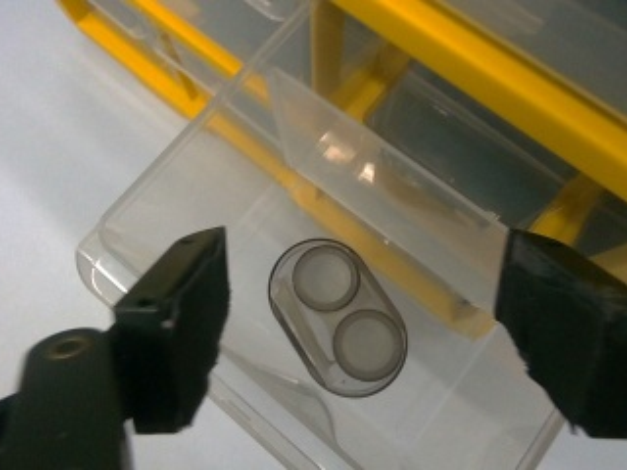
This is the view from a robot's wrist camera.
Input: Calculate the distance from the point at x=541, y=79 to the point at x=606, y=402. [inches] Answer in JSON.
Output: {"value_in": 2.9}
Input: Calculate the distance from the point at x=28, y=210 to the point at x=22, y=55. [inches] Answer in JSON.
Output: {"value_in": 5.6}
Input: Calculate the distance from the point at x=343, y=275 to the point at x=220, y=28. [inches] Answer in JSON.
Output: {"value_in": 5.2}
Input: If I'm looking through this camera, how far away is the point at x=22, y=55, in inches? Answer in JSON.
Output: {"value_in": 14.2}
